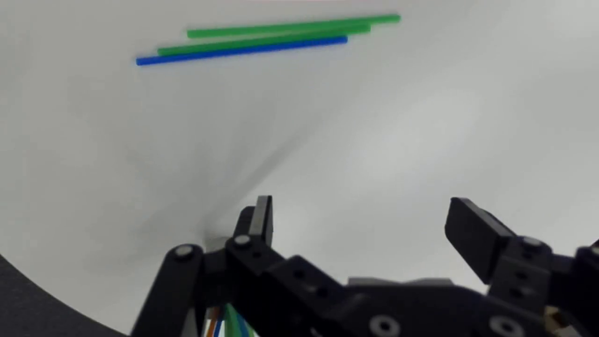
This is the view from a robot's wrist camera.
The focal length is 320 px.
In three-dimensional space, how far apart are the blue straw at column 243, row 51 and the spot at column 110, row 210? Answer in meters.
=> roughly 0.314 m
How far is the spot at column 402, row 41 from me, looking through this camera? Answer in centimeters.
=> roughly 40.4 cm
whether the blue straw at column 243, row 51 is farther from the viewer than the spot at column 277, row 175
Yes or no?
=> no
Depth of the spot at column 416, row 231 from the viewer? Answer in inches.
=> roughly 23.9 in
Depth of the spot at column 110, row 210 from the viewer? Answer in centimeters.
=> roughly 48.3 cm
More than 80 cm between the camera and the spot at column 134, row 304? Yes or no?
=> no
